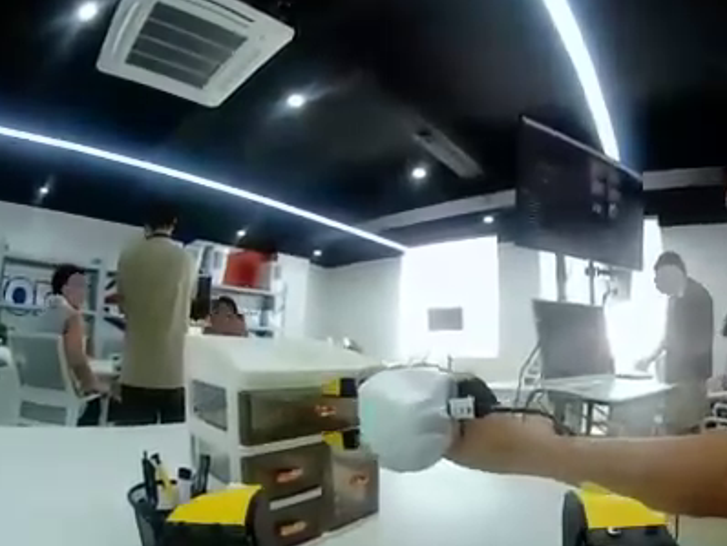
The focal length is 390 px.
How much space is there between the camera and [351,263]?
6121mm

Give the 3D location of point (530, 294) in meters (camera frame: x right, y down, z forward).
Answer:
(2.194, 0.267, 4.744)

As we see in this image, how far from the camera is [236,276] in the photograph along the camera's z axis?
17.877ft

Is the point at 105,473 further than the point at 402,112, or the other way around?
the point at 402,112

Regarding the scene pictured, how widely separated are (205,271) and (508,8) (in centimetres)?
467.6

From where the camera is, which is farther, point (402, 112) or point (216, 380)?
point (402, 112)

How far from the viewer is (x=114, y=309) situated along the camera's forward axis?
13.283 feet

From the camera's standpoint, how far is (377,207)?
16.485 ft

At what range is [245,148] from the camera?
11.814 feet

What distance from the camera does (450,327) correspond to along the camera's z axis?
5.136 meters

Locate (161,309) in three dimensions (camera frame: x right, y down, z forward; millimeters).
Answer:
(-921, 142, 1574)

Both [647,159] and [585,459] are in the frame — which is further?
[647,159]

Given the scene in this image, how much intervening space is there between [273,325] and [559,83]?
477.0 centimetres

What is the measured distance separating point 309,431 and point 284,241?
223.08 inches

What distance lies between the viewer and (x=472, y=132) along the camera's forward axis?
10.637 feet

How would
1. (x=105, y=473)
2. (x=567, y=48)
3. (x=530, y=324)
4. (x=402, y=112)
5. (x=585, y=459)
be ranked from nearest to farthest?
(x=585, y=459)
(x=105, y=473)
(x=567, y=48)
(x=402, y=112)
(x=530, y=324)

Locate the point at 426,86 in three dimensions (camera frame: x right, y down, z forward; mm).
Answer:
(441, -1451, 2712)

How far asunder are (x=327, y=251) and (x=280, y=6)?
4403 mm

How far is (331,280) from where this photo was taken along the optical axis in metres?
6.196

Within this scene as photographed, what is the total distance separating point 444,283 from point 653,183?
314.9 centimetres

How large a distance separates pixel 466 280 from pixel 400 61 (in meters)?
3.448

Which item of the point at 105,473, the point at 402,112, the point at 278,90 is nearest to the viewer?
the point at 105,473

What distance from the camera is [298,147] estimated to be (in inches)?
143.28
